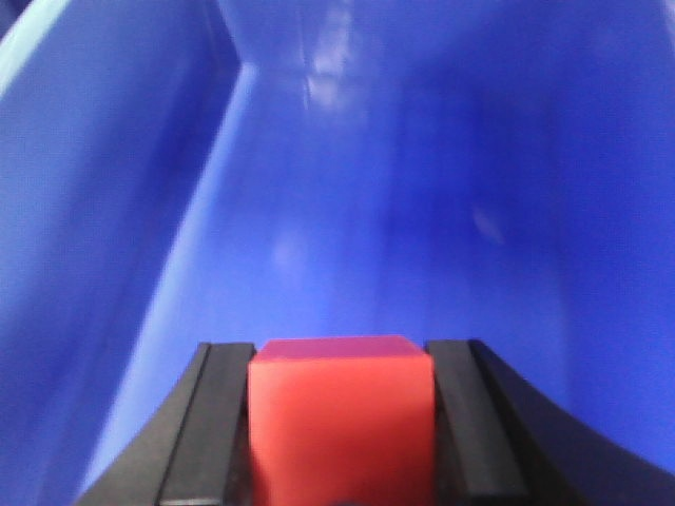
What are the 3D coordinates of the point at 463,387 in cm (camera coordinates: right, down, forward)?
(2.3, 2.7, 9.4)

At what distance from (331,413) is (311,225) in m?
0.327

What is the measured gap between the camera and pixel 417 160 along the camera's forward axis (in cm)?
45.2

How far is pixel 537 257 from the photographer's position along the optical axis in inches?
15.72

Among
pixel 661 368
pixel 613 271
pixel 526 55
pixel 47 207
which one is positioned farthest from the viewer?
pixel 526 55

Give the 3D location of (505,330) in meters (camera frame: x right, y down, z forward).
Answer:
(0.118, 0.068, 0.367)

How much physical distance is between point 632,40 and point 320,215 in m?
0.244

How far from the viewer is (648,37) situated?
31.7cm

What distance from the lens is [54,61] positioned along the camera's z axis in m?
0.287

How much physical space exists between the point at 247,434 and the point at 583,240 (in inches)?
13.47

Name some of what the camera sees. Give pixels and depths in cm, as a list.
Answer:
- blue crate (128, 189): 37.2 cm

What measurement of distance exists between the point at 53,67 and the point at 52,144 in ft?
0.136

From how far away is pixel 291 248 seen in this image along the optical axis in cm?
40.4

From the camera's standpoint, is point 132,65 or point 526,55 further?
point 526,55

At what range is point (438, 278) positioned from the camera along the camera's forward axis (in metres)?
0.390

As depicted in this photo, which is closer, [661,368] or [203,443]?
[203,443]

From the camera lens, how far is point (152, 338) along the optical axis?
363mm

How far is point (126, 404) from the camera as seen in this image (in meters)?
0.338
